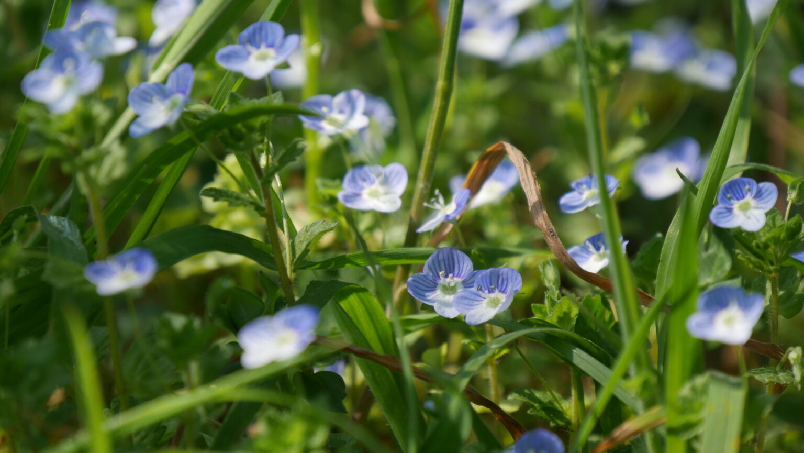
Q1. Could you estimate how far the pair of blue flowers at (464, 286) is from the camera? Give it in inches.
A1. I'd say 6.9 inches.

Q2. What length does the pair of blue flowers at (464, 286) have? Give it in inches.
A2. I'd guess 0.7 inches.

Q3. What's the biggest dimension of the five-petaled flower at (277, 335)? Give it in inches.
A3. Around 0.5 inches long.

